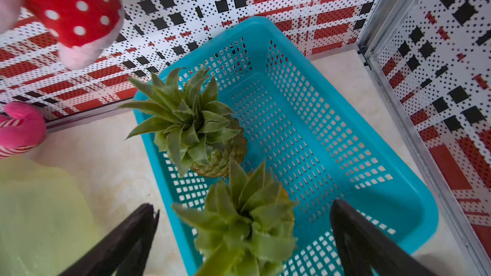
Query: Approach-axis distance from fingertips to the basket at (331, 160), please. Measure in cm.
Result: The basket at (331, 160) is 18.5 cm ahead.
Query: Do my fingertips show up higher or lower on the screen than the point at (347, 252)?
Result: The fingertips are higher in the frame.
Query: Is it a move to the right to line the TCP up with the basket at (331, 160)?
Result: Yes
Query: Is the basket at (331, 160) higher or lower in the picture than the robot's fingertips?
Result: In the picture, the basket at (331, 160) appears higher than the robot's fingertips.
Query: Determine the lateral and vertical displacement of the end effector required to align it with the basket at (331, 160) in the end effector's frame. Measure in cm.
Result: Move the gripper 14.9 cm right and 11.9 cm down.
